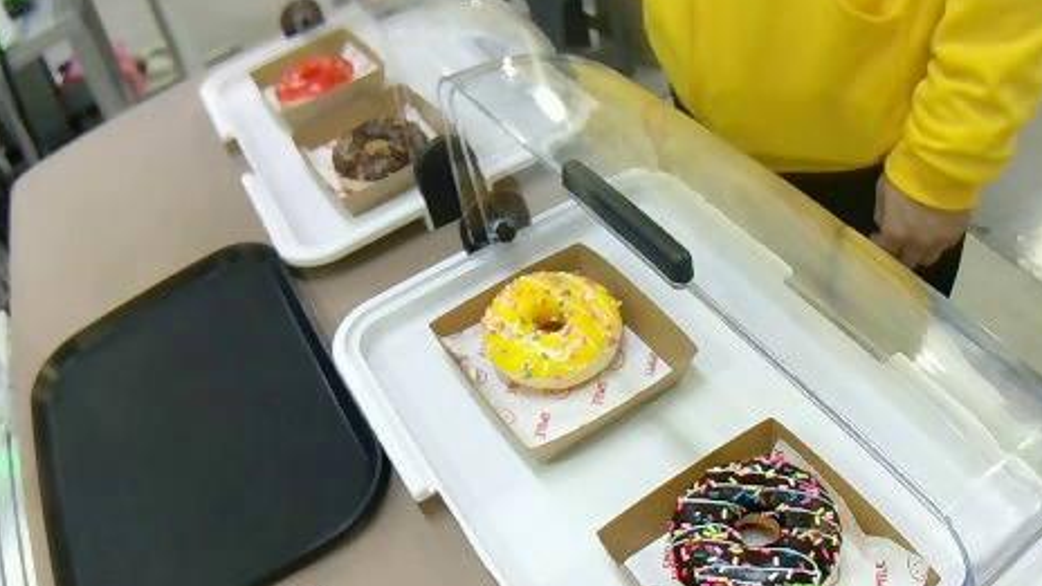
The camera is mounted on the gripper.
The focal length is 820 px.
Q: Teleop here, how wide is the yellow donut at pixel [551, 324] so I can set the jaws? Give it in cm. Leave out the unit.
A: 9.5
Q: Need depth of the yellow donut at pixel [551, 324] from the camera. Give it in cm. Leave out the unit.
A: 57.5
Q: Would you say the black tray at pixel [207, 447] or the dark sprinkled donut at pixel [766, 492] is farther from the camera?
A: black tray
